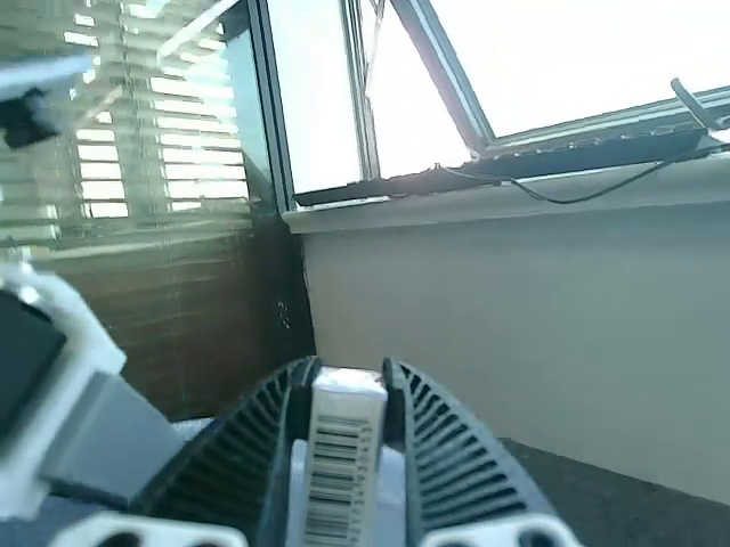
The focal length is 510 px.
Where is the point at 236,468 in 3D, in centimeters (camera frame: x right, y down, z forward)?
(-2.5, 3.4, 8.9)

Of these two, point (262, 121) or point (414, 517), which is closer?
point (414, 517)

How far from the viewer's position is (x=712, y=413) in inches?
16.00

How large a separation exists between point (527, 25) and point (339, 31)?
28.5 centimetres

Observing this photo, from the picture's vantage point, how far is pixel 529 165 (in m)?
0.438

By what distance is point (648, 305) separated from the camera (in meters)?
0.426

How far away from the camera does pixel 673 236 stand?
40.0 centimetres

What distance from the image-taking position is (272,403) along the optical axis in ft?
0.353

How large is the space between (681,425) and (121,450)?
1.446 feet

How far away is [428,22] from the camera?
73.9cm

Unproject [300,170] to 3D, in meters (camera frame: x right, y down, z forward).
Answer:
(-0.119, -0.156, 0.772)

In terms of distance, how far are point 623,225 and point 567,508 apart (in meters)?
0.237

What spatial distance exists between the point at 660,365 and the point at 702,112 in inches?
14.34

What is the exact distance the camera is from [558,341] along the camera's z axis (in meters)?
0.492

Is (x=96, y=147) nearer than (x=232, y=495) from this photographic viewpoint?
No

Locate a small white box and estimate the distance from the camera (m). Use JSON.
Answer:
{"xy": [341, 446], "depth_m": 0.115}

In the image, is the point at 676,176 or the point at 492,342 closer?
the point at 676,176

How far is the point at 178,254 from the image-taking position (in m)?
0.679
